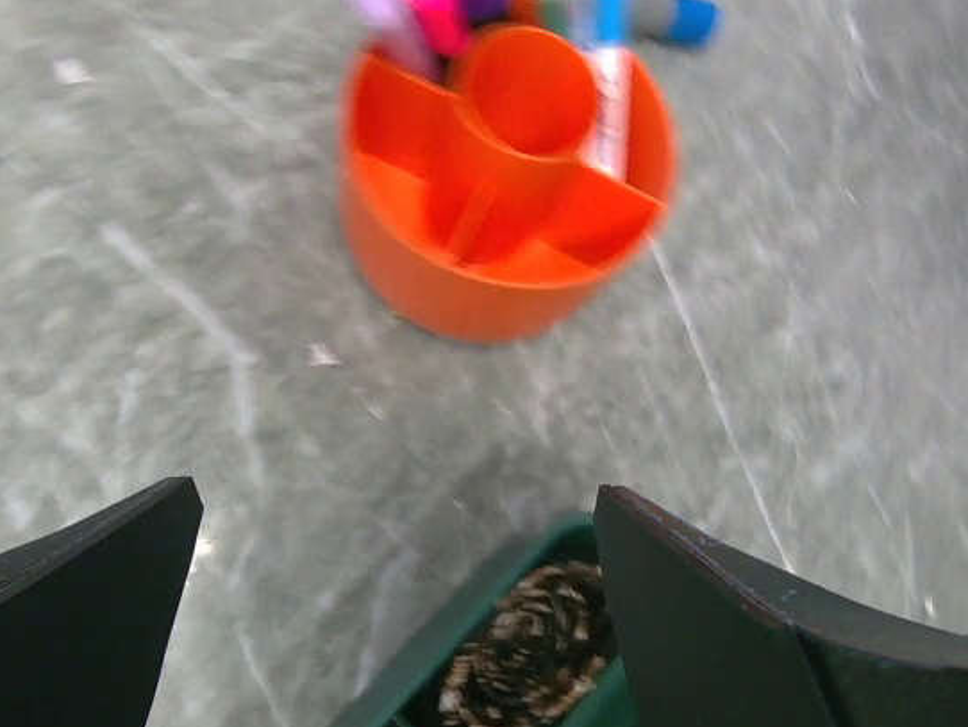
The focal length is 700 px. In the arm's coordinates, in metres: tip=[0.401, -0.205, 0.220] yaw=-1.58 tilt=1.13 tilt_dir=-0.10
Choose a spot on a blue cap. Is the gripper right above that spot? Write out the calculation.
Blue cap: pixel (697, 16)
Going straight down, the gripper lands at: (328, 548)
Error right in the picture ≈ 0.206 m
Error up in the picture ≈ 0.325 m
Picture right, in the arm's axes = (cos(yaw), sin(yaw)) = (cos(-1.58), sin(-1.58)) = (-0.009, -1.000)
Picture up, in the arm's axes = (-sin(yaw), cos(yaw)) = (1.000, -0.009)
Move = error right × picture right + error up × picture up = 0.206 × (-0.009, -1.000) + 0.325 × (1.000, -0.009) = (0.323, -0.209) m
New position = tip + move = (0.401, -0.205) + (0.323, -0.209) = (0.724, -0.414) m
Distance to move = √(0.323² + (-0.209)²) = 0.385 m
Lined up (within 0.02 m)? 0.385 ≥ 0.02, so no
